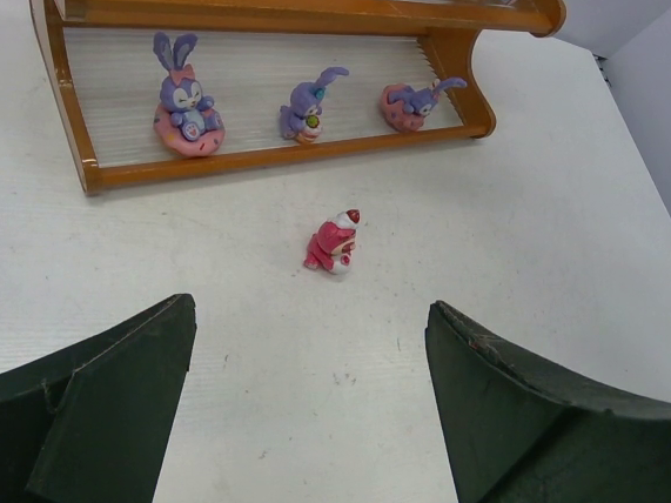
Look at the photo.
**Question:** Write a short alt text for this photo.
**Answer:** A dark two-fingered gripper faces a small red-pink figurine on a white surface, with purple rabbit figurines on a wooden shelf behind it.

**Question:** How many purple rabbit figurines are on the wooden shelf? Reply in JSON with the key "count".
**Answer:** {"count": 3}

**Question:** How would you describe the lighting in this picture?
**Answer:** Soft, even and a little dull

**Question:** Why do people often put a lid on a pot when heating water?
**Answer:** A lid keeps the heat in, so the water boils sooner.

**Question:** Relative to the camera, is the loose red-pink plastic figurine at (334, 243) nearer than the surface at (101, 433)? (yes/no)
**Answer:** no

